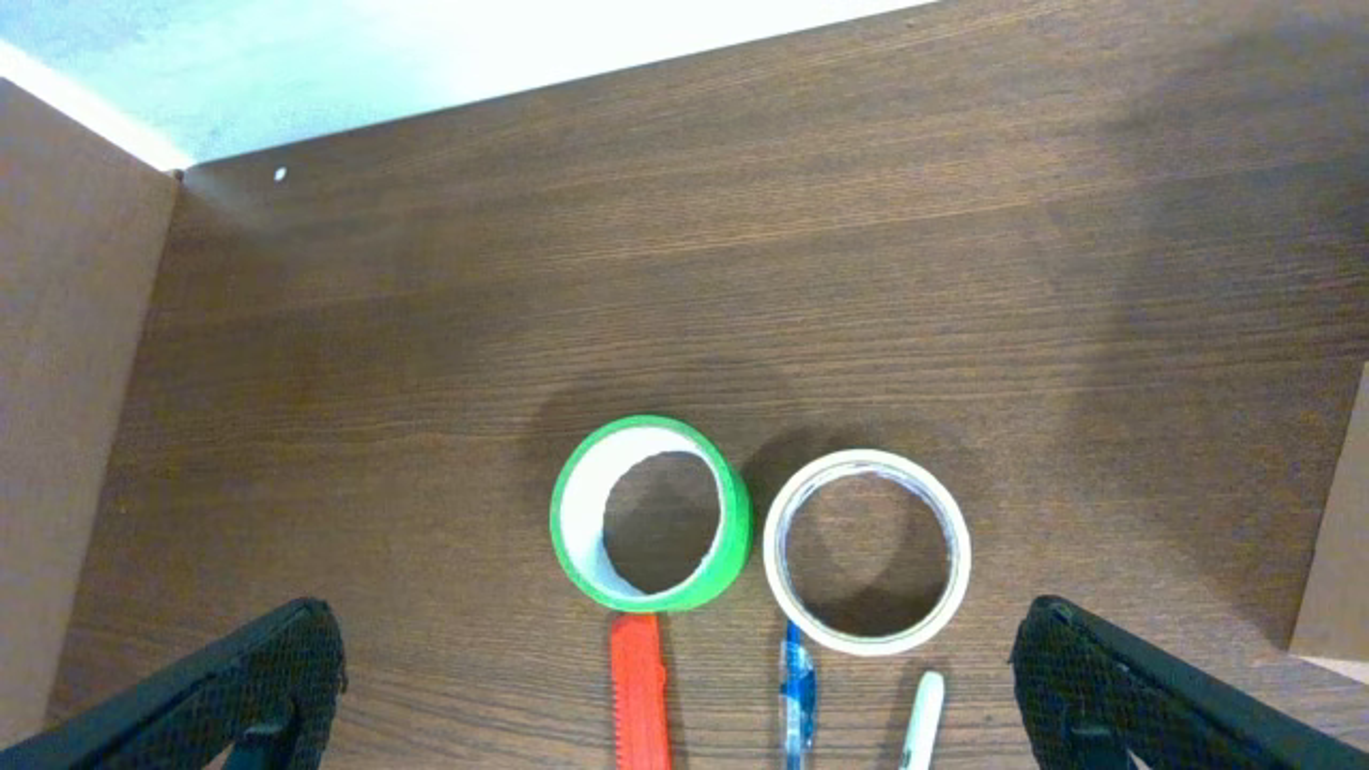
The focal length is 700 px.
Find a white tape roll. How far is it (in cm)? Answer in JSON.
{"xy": [858, 460], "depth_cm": 32.9}
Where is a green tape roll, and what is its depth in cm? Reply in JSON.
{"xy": [638, 437], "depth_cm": 34.9}
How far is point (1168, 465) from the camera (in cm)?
31.2
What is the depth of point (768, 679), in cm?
33.1
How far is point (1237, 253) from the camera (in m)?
0.331
